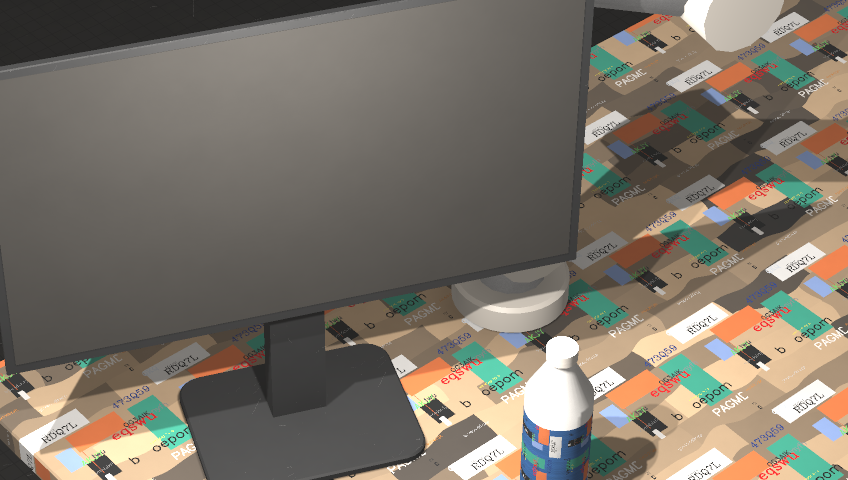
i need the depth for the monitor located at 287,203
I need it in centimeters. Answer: Close to 232 cm.
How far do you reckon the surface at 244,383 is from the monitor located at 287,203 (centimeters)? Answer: It's about 29 cm.
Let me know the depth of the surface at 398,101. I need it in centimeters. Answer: Estimated at 229 cm.
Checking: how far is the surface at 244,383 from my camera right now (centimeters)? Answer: Somewhere near 255 cm.
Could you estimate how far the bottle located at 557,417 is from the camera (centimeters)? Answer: Its depth is about 235 cm.
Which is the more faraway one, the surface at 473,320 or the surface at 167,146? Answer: Looks like the surface at 473,320.
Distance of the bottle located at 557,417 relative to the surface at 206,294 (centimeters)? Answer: 35 cm or so.
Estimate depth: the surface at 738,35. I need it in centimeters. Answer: 241 cm.
